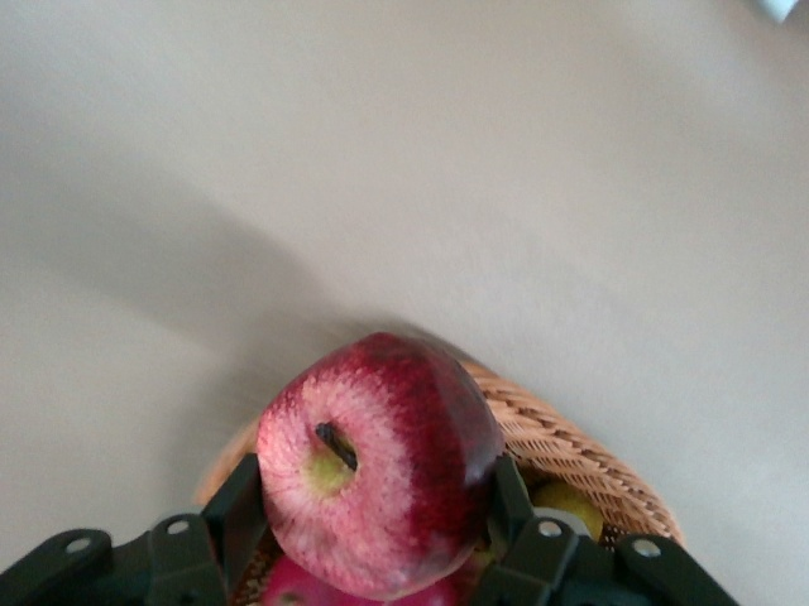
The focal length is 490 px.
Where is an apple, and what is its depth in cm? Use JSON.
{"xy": [381, 442], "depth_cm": 12.3}
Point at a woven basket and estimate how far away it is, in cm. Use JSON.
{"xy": [549, 448], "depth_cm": 30.9}
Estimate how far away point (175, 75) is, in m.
0.269
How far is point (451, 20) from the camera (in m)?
0.291
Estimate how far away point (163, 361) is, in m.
0.298
